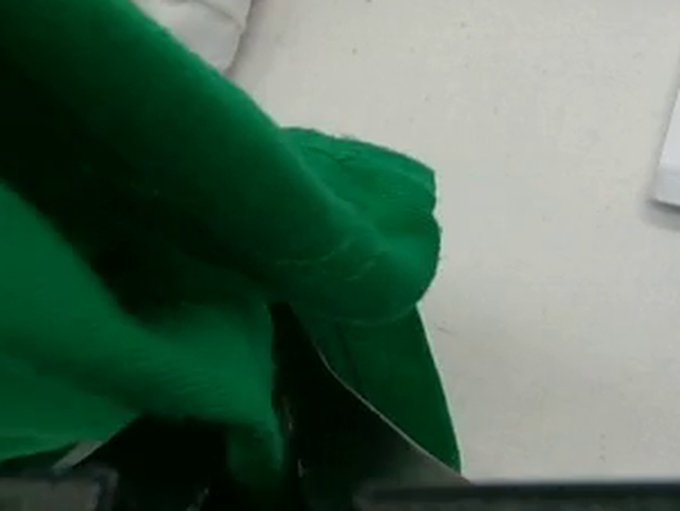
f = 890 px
Judging by eye, pixel 495,23 is 587 millimeters from the camera.
In this photo, of pixel 321,267 and pixel 615,315, the more distant one is pixel 615,315.
The photo places pixel 321,80 at a depth of 591 millimeters.
Of pixel 59,7 and pixel 285,353, the camera is closer to pixel 59,7.
